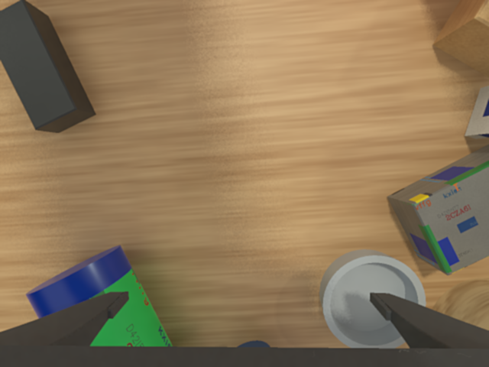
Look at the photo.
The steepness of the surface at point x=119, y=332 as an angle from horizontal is 44 degrees.
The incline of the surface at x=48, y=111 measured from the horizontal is 0 degrees.
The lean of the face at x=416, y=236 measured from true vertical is 0 degrees.
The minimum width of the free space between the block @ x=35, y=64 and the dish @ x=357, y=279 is 17.3 cm.
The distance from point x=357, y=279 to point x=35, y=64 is 22.5 cm.
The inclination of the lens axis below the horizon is 84 degrees.
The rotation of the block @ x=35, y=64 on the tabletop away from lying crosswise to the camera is 65 degrees.
